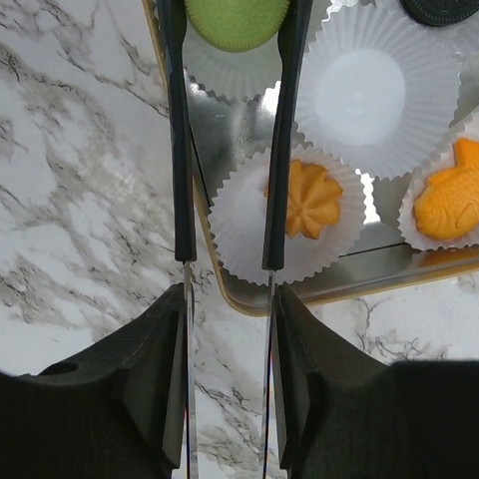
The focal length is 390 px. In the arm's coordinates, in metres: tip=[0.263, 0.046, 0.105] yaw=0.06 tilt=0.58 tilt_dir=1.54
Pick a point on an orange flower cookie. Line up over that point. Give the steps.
Orange flower cookie: pixel (305, 197)
Where the gripper would land: (229, 241)
Offset right in the image ≈ 0.042 m
Offset up in the image ≈ 0.025 m
Image right, in the arm's axes = (cos(yaw), sin(yaw)) = (cos(0.06), sin(0.06)) = (0.998, 0.060)
Image up, in the arm's axes = (-sin(yaw), cos(yaw)) = (-0.060, 0.998)
Move = offset right × image right + offset up × image up = 0.042 × (0.998, 0.060) + 0.025 × (-0.060, 0.998) = (0.040, 0.027) m
New position = tip + move = (0.263, 0.046) + (0.040, 0.027) = (0.303, 0.073) m
Distance to move = √(0.040² + 0.027²) = 0.048 m
Already lined up (within 0.02 m)? 0.048 ≥ 0.02, so no
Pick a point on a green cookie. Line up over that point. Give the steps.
Green cookie: pixel (237, 15)
Where the gripper would land: (229, 241)
Offset right in the image ≈ 0.003 m
Offset up in the image ≈ 0.096 m
Image right, in the arm's axes = (cos(yaw), sin(yaw)) = (cos(0.06), sin(0.06)) = (0.998, 0.060)
Image up, in the arm's axes = (-sin(yaw), cos(yaw)) = (-0.060, 0.998)
Move = offset right × image right + offset up × image up = 0.003 × (0.998, 0.060) + 0.096 × (-0.060, 0.998) = (-0.003, 0.096) m
New position = tip + move = (0.263, 0.046) + (-0.003, 0.096) = (0.260, 0.142) m
Distance to move = √((-0.003)² + 0.096²) = 0.096 m
Already lined up (within 0.02 m)? 0.096 ≥ 0.02, so no
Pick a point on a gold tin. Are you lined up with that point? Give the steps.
Gold tin: pixel (246, 300)
Where the gripper would land: (229, 241)
Offset right in the image ≈ 0.008 m
Offset up in the image ≈ -0.026 m
Image right, in the arm's axes = (cos(yaw), sin(yaw)) = (cos(0.06), sin(0.06)) = (0.998, 0.060)
Image up, in the arm's axes = (-sin(yaw), cos(yaw)) = (-0.060, 0.998)
Move = offset right × image right + offset up × image up = 0.008 × (0.998, 0.060) + (-0.026) × (-0.060, 0.998) = (0.010, -0.025) m
New position = tip + move = (0.263, 0.046) + (0.010, -0.025) = (0.273, 0.021) m
Distance to move = √(0.010² + (-0.025)²) = 0.027 m
Lined up (within 0.02 m)? 0.027 ≥ 0.02, so no
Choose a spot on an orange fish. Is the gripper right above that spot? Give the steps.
Orange fish: pixel (460, 196)
Where the gripper would land: (229, 241)
Offset right in the image ≈ 0.127 m
Offset up in the image ≈ 0.025 m
Image right, in the arm's axes = (cos(yaw), sin(yaw)) = (cos(0.06), sin(0.06)) = (0.998, 0.060)
Image up, in the arm's axes = (-sin(yaw), cos(yaw)) = (-0.060, 0.998)
Move = offset right × image right + offset up × image up = 0.127 × (0.998, 0.060) + 0.025 × (-0.060, 0.998) = (0.125, 0.033) m
New position = tip + move = (0.263, 0.046) + (0.125, 0.033) = (0.388, 0.079) m
Distance to move = √(0.125² + 0.033²) = 0.129 m
Lined up (within 0.02 m)? 0.129 ≥ 0.02, so no
